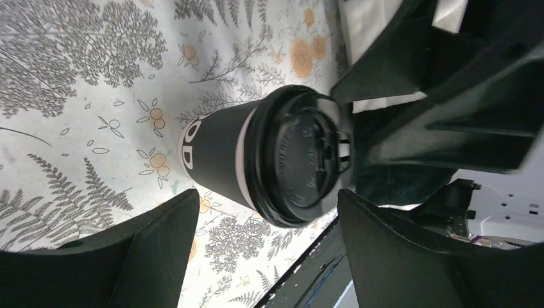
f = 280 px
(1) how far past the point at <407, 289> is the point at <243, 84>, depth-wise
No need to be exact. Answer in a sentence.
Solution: The depth gap between the point at <407, 289> and the farther point at <243, 84> is 206 mm.
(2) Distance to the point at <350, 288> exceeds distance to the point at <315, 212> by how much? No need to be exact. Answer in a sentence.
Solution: Relative to the point at <315, 212>, the point at <350, 288> is further back by 291 mm.
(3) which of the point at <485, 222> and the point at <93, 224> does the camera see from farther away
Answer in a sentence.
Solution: Depth comparison of the point at <485, 222> and the point at <93, 224>: the farther is the point at <485, 222>.
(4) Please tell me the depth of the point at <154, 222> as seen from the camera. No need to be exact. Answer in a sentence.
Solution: Along the camera's viewing axis, the point at <154, 222> is 93 mm out.
